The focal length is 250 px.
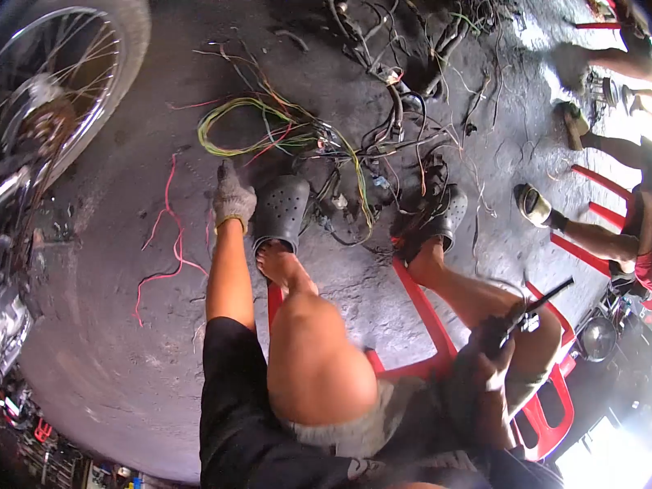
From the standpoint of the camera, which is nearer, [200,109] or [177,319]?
[200,109]

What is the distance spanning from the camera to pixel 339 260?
713mm

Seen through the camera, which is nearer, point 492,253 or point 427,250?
point 427,250

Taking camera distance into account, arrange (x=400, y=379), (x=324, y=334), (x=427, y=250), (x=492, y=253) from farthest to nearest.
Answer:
(x=492, y=253)
(x=427, y=250)
(x=400, y=379)
(x=324, y=334)

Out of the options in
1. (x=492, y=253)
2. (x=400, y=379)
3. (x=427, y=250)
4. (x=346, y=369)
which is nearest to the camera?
(x=346, y=369)

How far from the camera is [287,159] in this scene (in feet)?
2.169

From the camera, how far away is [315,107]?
531 millimetres

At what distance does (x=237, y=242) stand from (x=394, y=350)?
0.813 meters

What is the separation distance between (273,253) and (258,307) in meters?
0.226

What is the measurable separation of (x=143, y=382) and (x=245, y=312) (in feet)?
3.928

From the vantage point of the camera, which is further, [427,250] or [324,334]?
[427,250]

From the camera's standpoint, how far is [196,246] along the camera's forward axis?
0.615 m

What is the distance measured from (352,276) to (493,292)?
1.357 feet

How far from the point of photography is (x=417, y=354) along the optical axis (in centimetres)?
97.5

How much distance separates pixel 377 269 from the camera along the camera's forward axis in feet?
2.450

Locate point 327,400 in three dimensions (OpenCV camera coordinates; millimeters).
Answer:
(1, 135, 187)

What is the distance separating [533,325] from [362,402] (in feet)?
0.810

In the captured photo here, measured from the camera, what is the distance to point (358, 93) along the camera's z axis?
53.2cm

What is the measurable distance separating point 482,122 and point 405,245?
1.505 feet

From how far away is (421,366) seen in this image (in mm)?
391

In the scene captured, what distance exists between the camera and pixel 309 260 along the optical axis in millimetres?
711

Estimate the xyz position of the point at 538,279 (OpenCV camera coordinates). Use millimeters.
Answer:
(1130, 181, 962)

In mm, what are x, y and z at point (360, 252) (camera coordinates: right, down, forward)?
(98, 22, 707)
